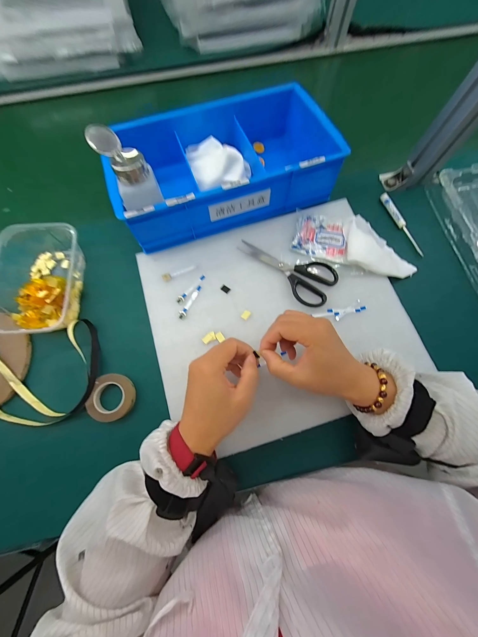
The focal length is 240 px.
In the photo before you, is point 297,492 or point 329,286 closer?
point 297,492

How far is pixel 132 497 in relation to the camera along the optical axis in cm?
24.3

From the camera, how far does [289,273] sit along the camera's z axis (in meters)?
0.37

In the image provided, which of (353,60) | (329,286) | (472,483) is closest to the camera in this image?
(472,483)

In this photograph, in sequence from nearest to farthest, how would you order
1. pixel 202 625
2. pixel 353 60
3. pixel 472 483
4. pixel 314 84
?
pixel 202 625 → pixel 472 483 → pixel 353 60 → pixel 314 84

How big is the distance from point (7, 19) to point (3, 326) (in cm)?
67.6

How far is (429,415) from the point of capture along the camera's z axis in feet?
0.86

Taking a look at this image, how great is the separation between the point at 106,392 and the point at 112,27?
757mm

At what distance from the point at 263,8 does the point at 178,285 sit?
0.69 metres

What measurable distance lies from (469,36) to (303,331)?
61.3 cm

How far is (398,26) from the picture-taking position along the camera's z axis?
52.2cm

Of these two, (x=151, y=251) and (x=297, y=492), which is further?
(x=151, y=251)

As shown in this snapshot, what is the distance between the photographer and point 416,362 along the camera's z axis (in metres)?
0.33

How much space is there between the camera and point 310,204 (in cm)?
41.6

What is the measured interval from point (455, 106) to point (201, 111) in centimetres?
40.7

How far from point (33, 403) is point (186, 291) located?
0.26 m

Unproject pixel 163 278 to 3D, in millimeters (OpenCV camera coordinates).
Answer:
(-121, -65, 375)

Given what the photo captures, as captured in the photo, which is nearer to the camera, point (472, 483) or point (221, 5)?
point (472, 483)

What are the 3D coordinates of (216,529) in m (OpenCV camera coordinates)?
(-0.026, 0.235, 0.261)

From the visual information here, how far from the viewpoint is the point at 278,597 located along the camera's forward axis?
0.596 feet

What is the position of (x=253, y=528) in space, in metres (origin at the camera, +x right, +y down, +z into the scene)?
(0.015, 0.220, 0.247)

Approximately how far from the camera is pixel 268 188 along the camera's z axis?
1.182ft

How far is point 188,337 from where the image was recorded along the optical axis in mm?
350
